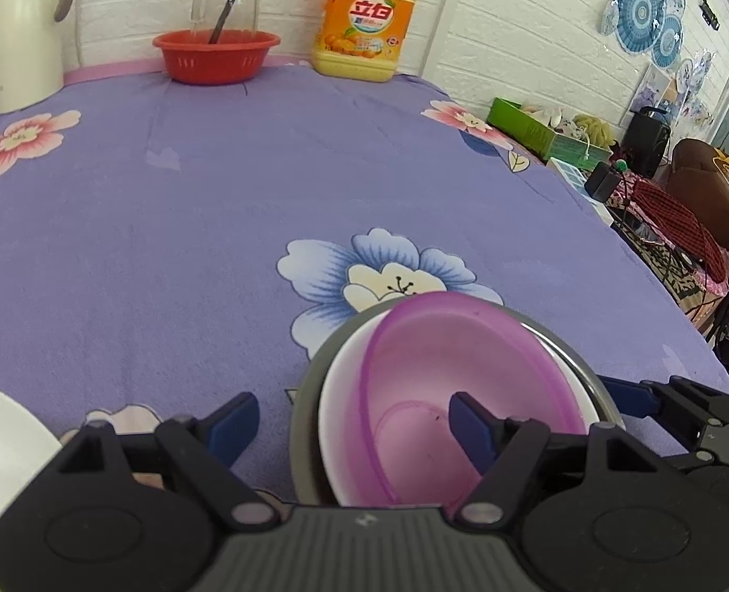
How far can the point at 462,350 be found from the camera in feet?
0.53

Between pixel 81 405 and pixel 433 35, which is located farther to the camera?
pixel 433 35

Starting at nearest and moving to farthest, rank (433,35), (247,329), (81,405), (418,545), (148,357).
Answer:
(418,545), (81,405), (148,357), (247,329), (433,35)

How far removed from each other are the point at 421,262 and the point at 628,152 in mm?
1321

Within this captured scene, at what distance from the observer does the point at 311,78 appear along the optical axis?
52.2 centimetres

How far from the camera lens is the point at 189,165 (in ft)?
0.94

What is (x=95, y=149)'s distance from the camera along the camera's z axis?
0.28 meters

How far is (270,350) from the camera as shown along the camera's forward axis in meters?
0.19

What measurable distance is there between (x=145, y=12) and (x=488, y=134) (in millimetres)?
582

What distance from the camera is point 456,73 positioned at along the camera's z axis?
74.6cm

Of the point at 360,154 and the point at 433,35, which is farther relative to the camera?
the point at 433,35

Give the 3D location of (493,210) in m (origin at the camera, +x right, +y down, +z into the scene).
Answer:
(0.118, -0.078, 0.340)

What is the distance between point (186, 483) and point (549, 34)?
1061mm

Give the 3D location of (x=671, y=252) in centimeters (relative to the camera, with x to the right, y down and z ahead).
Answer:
(65.9, -9.8, 64.9)

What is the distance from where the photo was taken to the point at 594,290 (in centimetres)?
29.4

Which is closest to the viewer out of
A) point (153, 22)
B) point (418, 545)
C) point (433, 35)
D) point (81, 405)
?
point (418, 545)

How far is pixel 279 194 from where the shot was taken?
0.28 m

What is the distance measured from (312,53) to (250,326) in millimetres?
549

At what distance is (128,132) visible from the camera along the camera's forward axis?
31.3 cm

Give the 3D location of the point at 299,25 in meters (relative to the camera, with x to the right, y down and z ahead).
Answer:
(-0.116, -0.476, 0.563)

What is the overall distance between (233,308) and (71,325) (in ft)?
0.30

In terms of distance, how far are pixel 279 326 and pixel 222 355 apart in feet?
0.11
